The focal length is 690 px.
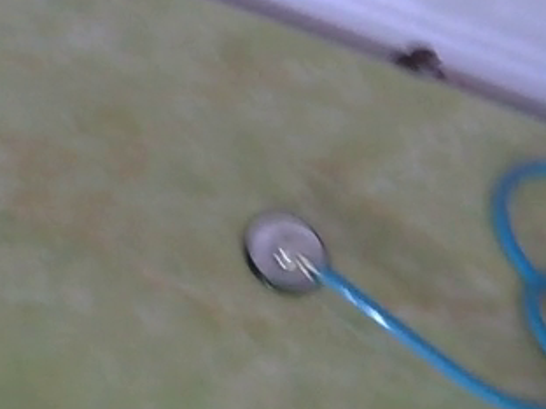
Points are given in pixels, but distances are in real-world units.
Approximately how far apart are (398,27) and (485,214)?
15.2 cm

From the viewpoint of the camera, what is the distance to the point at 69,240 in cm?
33.9

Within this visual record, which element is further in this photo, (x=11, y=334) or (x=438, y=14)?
(x=438, y=14)

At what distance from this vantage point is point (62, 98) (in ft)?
1.265

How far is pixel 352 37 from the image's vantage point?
505 millimetres

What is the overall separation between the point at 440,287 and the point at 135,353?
0.574 feet

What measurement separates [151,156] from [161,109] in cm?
3.7

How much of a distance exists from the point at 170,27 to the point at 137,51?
34 millimetres

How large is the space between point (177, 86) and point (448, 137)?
0.599 feet

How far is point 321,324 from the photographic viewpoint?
1.168ft

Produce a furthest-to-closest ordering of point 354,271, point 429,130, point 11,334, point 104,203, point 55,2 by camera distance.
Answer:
point 429,130 > point 55,2 > point 354,271 > point 104,203 > point 11,334

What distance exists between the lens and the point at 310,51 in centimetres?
47.0

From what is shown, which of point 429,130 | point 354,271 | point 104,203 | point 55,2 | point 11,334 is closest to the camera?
point 11,334

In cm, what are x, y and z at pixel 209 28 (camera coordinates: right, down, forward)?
(-4.3, -11.7, 45.3)

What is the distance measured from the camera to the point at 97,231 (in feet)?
1.135

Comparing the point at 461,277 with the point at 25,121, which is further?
the point at 461,277

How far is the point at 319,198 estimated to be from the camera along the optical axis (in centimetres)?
40.1

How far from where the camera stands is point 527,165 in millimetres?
465

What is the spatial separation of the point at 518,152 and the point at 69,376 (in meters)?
0.329

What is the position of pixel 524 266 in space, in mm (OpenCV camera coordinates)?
(146, 36, 411)

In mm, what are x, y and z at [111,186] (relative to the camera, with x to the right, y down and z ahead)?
(-87, -10, 363)

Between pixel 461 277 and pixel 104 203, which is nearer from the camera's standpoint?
pixel 104 203

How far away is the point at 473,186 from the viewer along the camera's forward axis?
444 mm
